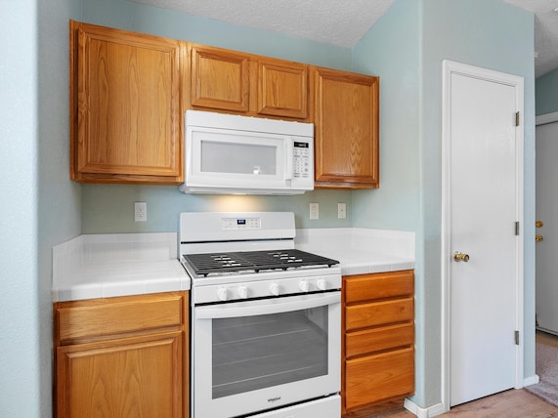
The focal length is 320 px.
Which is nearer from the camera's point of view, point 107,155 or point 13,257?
point 13,257

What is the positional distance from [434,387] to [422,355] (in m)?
0.22

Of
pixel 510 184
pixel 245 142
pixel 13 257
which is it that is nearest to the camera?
pixel 13 257

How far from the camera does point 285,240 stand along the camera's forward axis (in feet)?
7.59

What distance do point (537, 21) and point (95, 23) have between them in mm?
3166

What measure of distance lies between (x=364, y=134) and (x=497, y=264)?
127 cm

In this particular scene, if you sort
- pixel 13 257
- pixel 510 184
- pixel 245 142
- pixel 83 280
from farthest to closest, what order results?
pixel 510 184 > pixel 245 142 > pixel 83 280 > pixel 13 257

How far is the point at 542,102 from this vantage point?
3.35m

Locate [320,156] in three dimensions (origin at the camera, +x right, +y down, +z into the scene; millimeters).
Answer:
(270, -348, 2134)

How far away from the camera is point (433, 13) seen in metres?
2.03

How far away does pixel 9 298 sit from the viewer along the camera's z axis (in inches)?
42.4

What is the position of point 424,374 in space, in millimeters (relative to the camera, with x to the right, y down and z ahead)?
(878, 1002, 1971)

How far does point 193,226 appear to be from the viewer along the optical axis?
6.71ft

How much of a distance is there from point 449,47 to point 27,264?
2.53 metres

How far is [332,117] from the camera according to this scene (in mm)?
2181

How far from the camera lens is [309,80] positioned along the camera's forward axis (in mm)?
2121

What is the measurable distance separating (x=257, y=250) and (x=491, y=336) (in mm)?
1671

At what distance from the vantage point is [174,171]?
1.78 meters

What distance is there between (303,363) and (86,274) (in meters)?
1.20

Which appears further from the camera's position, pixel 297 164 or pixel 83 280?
pixel 297 164

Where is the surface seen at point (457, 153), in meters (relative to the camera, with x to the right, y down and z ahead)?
(1.15, -0.36, 2.11)

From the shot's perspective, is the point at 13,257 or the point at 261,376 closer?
the point at 13,257

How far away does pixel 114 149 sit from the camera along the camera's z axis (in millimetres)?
1658
